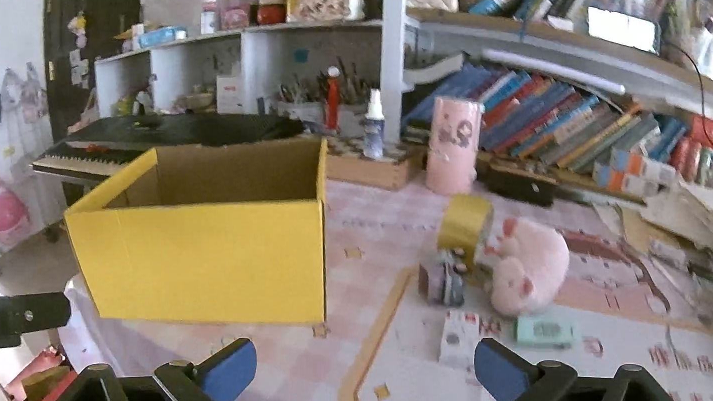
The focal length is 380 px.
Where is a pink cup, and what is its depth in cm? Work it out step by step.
Pixel: (452, 147)
Opposite edges: (428, 144), (478, 149)
Span in the image = √((478 - 428)² + (149 - 144)²) = 50 px
Actual span ≈ 8.3 cm
Distance = focal length · actual span / span in the image = 380 · 8.3 / 50 = 63.1 cm
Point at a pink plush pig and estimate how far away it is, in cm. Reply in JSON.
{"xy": [527, 267], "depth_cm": 32.2}
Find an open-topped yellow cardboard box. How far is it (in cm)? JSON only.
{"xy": [202, 262], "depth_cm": 28.4}
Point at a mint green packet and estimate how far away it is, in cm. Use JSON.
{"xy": [545, 332], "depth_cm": 30.2}
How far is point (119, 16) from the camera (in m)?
1.162
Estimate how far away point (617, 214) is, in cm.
59.3
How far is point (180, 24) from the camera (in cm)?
108.0
